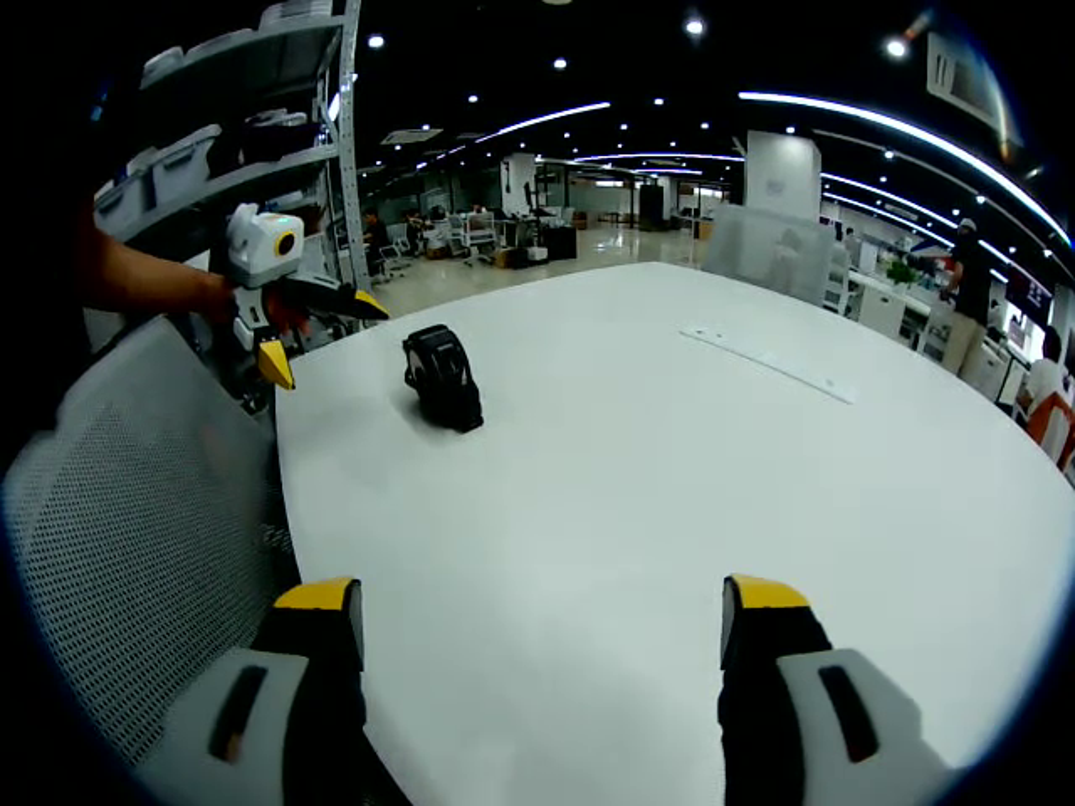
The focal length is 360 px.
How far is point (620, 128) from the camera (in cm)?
455.7
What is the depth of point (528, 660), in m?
0.159
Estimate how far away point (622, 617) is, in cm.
17.9
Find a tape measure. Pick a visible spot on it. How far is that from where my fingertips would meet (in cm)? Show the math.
Where the fingertips would meet: at (554, 577), depth ≈ 12.5 cm
Tape measure: at (440, 378), depth ≈ 31.9 cm
Forward = object depth - fingertip depth = 31.9 - 12.5 = 19.4 cm
Right of the fingertips ≈ -10.0 cm
Down from the fingertips ≈ -9.6 cm
Straight-line distance = √(forward² + right² + down²) = √(19.4² + (-10.0)² + (-9.6)²) = 23.8 cm
